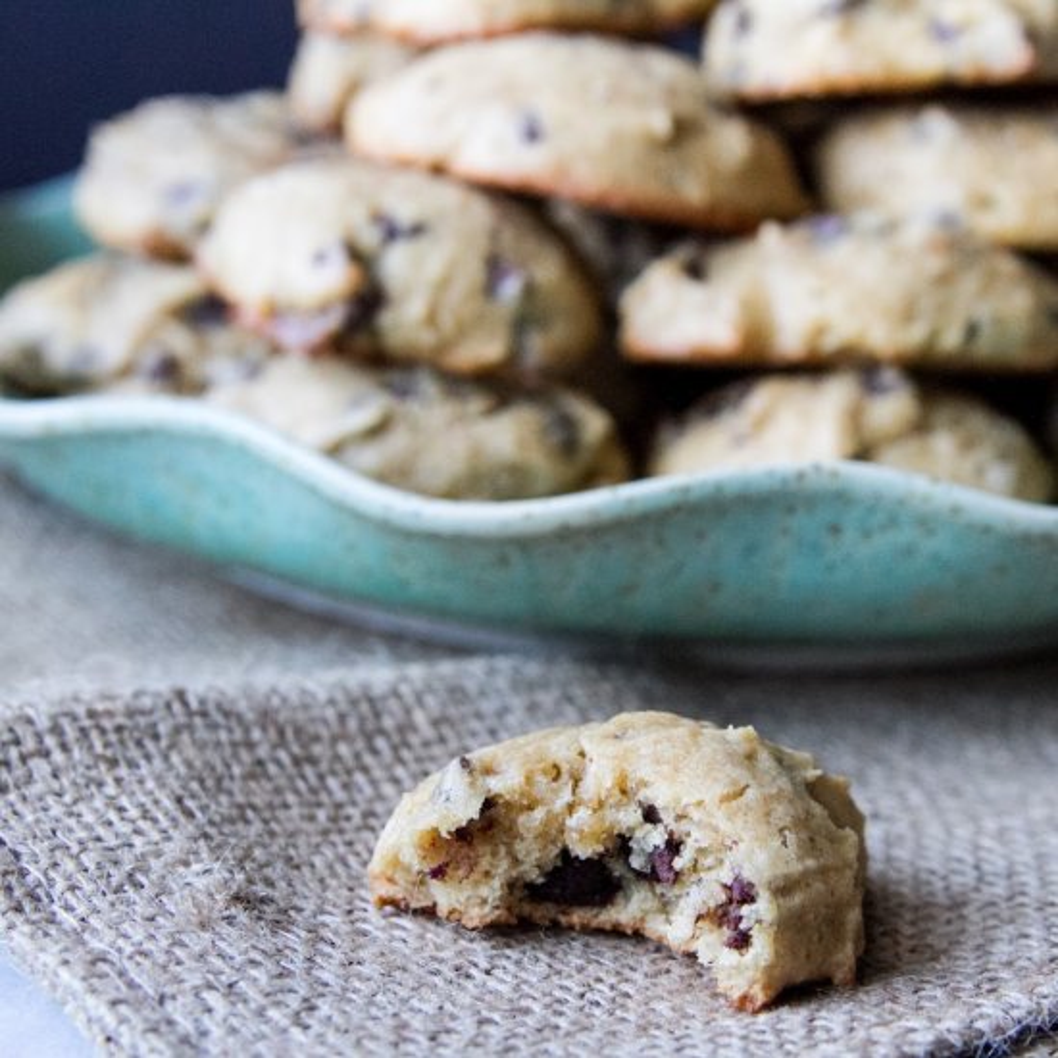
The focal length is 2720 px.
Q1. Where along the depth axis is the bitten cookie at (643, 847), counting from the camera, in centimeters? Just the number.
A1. 31.0

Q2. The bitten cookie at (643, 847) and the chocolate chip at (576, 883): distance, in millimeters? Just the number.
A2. 10

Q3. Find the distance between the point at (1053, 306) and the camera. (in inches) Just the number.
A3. 15.0

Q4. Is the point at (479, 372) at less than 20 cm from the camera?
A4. No

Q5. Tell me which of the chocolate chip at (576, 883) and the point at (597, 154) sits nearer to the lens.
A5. chocolate chip at (576, 883)

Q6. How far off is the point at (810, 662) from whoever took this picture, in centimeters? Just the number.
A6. 40.2

